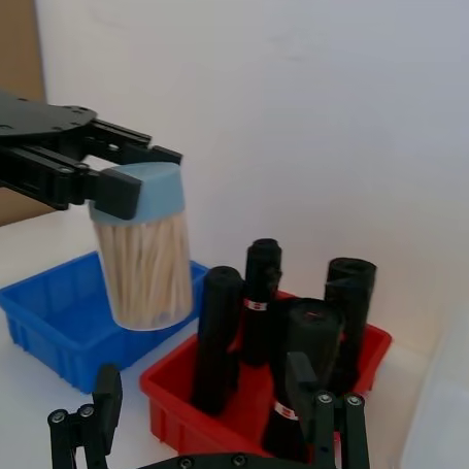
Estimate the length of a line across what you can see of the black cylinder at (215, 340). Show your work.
Physical size: about 3.2 cm
Opposite edges: (198, 338), (232, 342)
Size in the image = sqrt((232 - 198)^2 + (342 - 338)^2) = 34 px
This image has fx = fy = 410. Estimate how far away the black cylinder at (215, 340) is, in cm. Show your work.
Distance from the camera = focal length * physical size / size in the image = 410 * 3.2 / 34 = 38.6 cm
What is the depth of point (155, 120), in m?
0.700
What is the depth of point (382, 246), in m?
0.526
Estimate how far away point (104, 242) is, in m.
0.199
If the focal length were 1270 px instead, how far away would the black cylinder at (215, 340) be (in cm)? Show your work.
Distance from the camera = focal length * physical size / size in the image = 1270 * 3.2 / 34 = 119.5 cm
